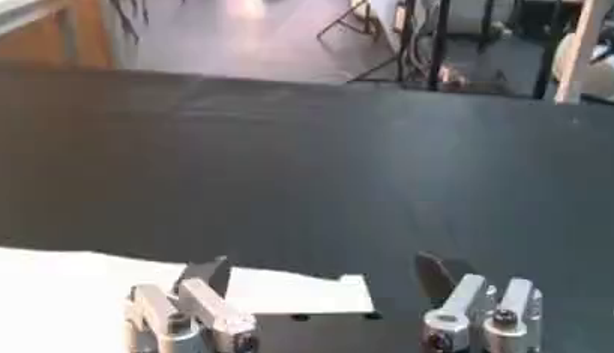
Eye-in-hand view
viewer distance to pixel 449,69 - 2.732 m
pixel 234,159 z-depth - 0.425 m
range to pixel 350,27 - 3.557 m
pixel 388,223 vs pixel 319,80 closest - pixel 388,223
